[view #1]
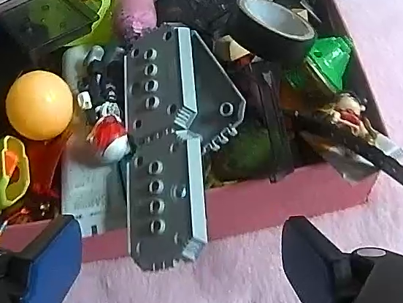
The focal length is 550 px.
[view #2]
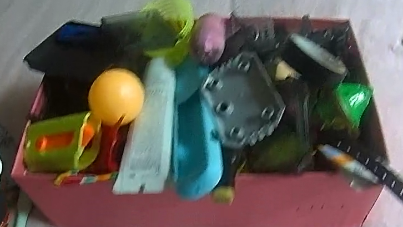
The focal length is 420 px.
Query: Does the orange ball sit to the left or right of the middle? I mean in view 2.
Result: Left.
